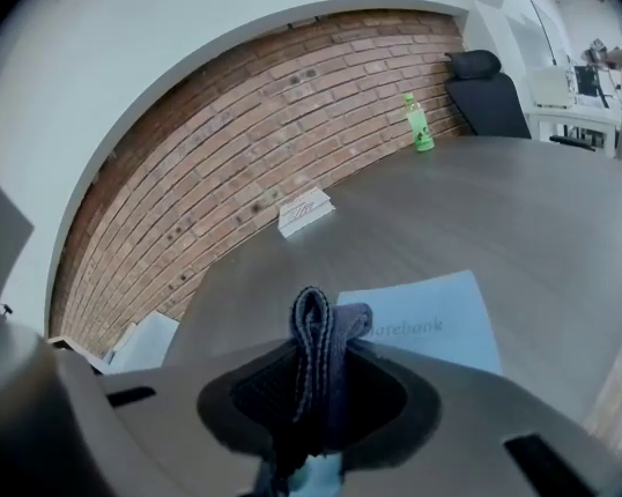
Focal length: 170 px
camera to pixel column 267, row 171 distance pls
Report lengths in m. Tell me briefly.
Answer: From where the picture was taken, pixel column 267, row 171 is about 0.640m away.
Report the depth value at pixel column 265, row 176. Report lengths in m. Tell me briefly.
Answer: From the lens, pixel column 265, row 176 is about 0.645m away.
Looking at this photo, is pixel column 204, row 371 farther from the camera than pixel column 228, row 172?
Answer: No.
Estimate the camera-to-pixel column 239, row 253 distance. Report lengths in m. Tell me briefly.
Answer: The distance from the camera to pixel column 239, row 253 is 0.622m.
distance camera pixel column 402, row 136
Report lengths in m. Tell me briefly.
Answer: Looking through the camera, pixel column 402, row 136 is about 0.653m away.
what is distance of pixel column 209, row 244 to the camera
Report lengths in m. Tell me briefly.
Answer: In this image, the depth of pixel column 209, row 244 is roughly 0.712m.
